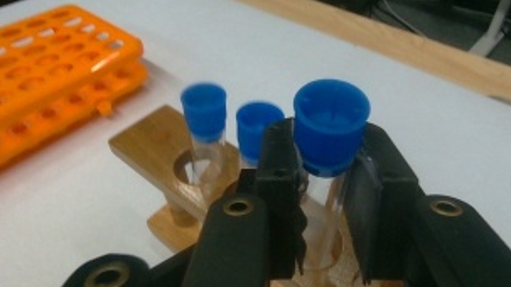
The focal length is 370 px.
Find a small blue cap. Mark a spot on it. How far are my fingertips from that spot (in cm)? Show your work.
Where the fingertips would meet: pixel (313, 152), depth ≈ 11.2 cm
Small blue cap: pixel (258, 113), depth ≈ 12.2 cm
Forward = object depth - fingertip depth = 12.2 - 11.2 = 1.0 cm
Right of the fingertips ≈ -1.7 cm
Down from the fingertips ≈ -1.2 cm
Total distance = √(forward² + right² + down²) = √(1.0² + (-1.7)² + (-1.2)²) = 2.3 cm
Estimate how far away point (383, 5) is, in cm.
183.9
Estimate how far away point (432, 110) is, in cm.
31.5
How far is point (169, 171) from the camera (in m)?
0.158
